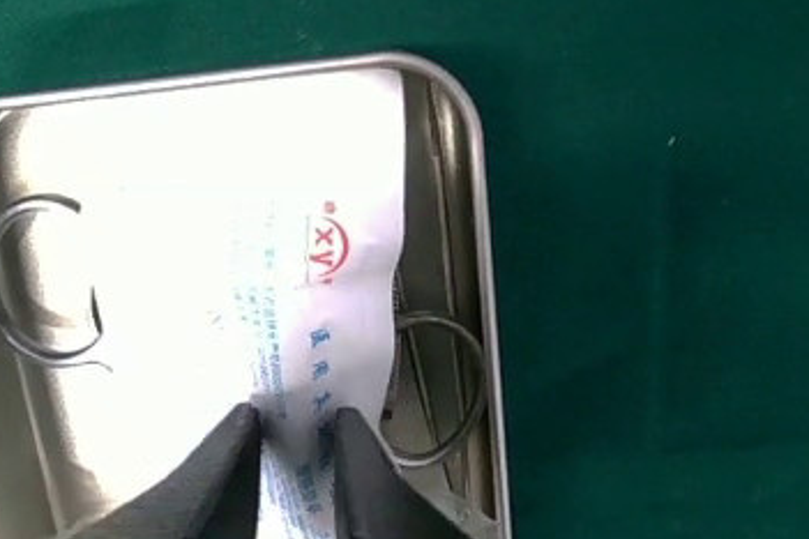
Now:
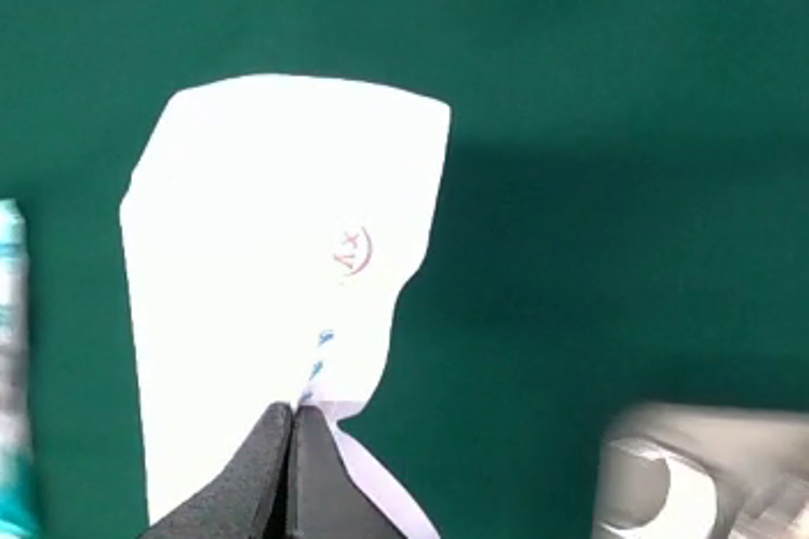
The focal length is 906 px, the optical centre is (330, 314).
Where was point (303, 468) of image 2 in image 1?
on the gripper
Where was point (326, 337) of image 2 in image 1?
moved
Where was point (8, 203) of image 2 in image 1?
out of view
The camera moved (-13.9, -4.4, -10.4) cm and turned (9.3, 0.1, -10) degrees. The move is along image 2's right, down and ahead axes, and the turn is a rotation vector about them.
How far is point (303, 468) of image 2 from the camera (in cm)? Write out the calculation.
Match in image 1: it moves with the camera, so can't triangulate
Depth by eye ≈ 11.1 cm
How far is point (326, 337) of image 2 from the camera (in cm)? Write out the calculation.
Match in image 1: it moved, so can't triangulate
Depth by eye ≈ 15.0 cm
